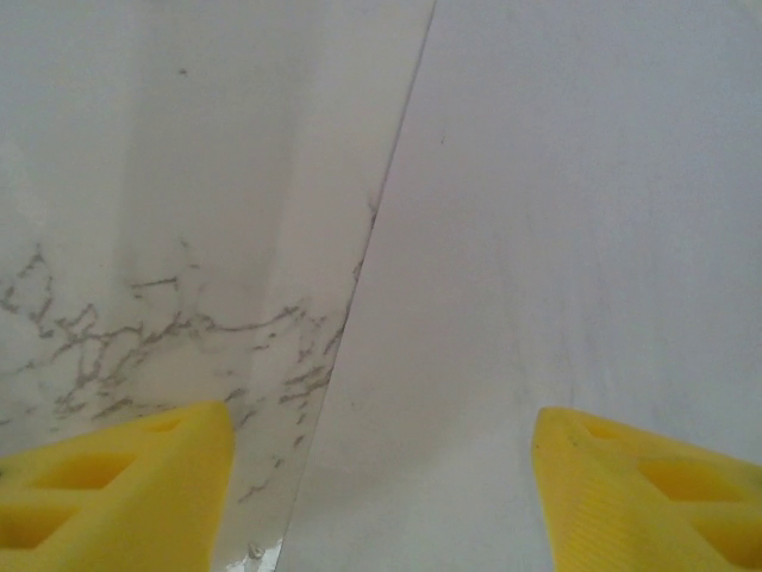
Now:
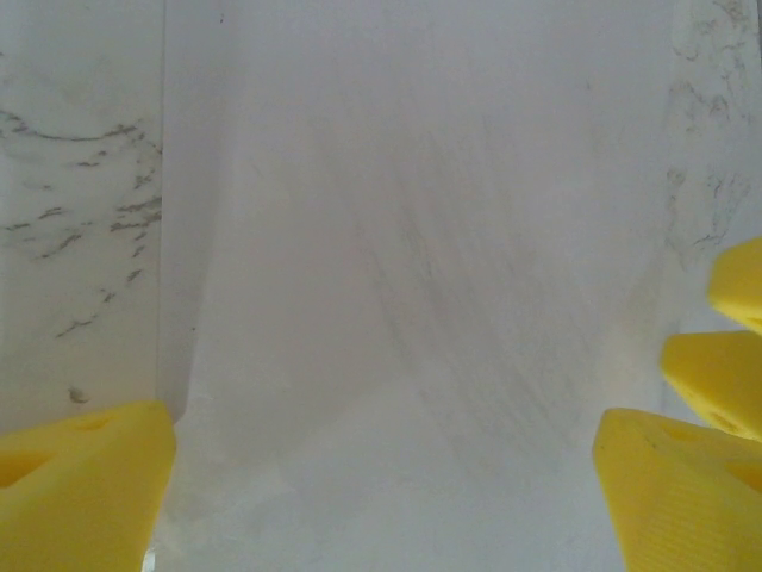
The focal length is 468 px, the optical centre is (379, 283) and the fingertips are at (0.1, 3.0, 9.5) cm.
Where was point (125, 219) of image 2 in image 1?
[290, 391]
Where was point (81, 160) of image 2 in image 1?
[256, 344]
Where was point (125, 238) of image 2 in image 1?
[291, 409]
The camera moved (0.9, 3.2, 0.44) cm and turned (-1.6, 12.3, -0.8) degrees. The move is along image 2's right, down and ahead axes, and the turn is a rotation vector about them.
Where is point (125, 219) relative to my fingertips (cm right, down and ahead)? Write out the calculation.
In image 1: (290, 391)
Lens distortion: small
Without the rotation = (290, 391) rotated by (1.6, -12.3, 0.8) degrees = (179, 382)
Parallax in y = 382 - 219 = 163 px
Pixels from centre = 382 - 283 = 99 px
Depth = (focal length * move down - pixels from centre * move ahead) / parallax = (468 * 3.2 - 99 * 0.44) / 163 = (1497.6 - 43.56) / 163 = 1454.04 / 163 = 8.9 cm
Right of the camera = (x - centre x) * depth / focal length = (125 - 379) * 8.9 / 468 = -4.8 cm
Down from the camera = (y - centre y) * depth / focal length = (219 - 283) * 8.9 / 468 = -1.2 cm
Offset = (right, down, depth) - fingertips = (-4.8, -1.2, 8.9) - (0.1, 3.0, 9.5) = (-4.9, -4.2, -0.6) cm
Between the fingers? no
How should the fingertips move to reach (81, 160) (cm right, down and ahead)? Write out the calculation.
In image 1: (256, 344)
Lens distortion: small
Without the rotation = (256, 344) rotated by (1.6, -12.3, 0.8) degrees = (140, 333)
Parallax in y = 333 - 160 = 173 px
Pixels from centre = 333 - 283 = 50 px
Depth = (focal length * move down - pixels from centre * move ahead) / parallax = (468 * 3.2 - 50 * 0.44) / 173 = (1497.6 - 22) / 173 = 1475.6 / 173 = 8.5 cm
Right of the camera = (x - centre x) * depth / focal length = (81 - 379) * 8.5 / 468 = -5.4 cm
Down from the camera = (y - centre y) * depth / focal length = (160 - 283) * 8.5 / 468 = -2.2 cm
Offset = (right, down, depth) - fingertips = (-5.4, -2.2, 8.5) - (0.1, 3.0, 9.5) = (-5.5, -5.2, -1.0) cm
Between the fingers? no
